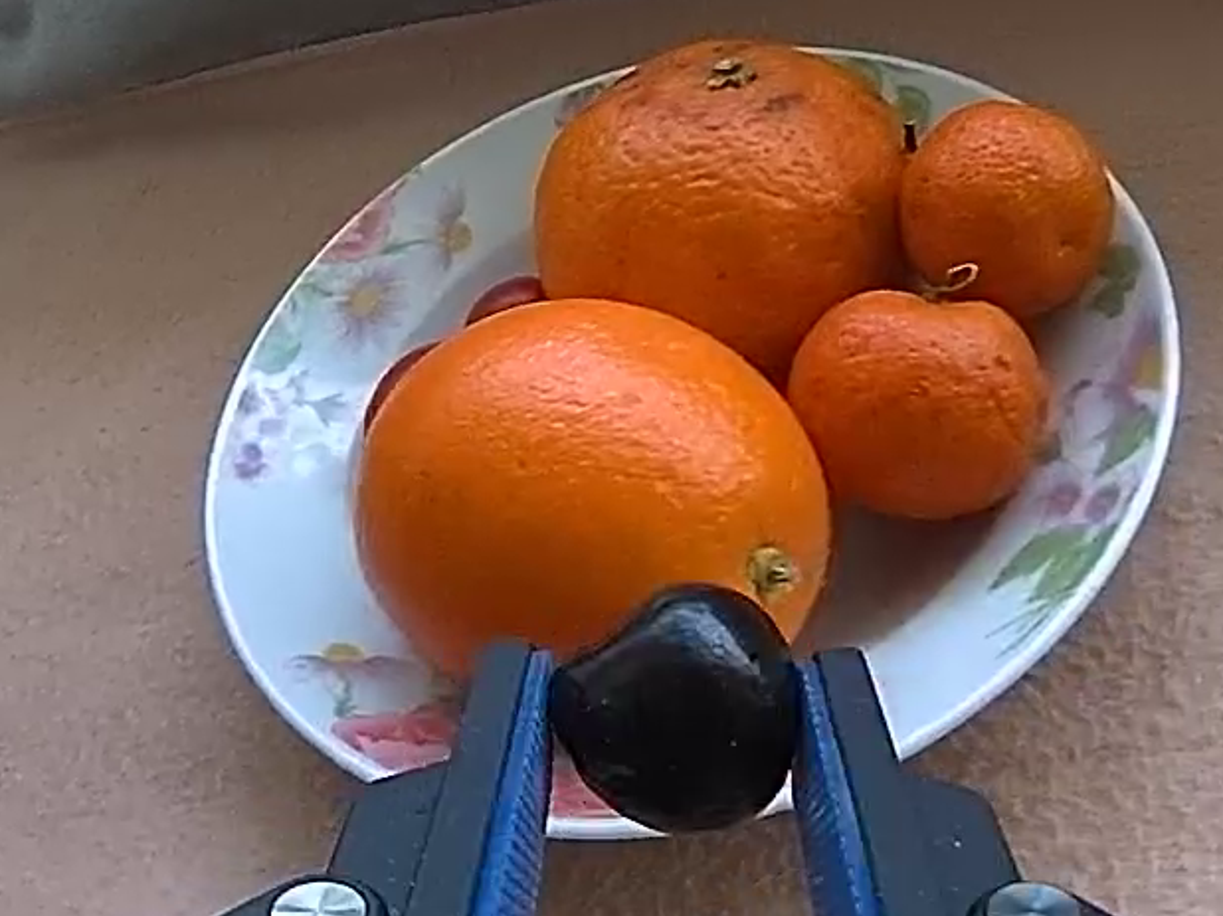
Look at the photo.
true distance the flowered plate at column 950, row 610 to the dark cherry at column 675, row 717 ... 7.9 cm.
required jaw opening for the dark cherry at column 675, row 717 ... 2.3 cm.
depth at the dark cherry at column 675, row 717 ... 11.3 cm.
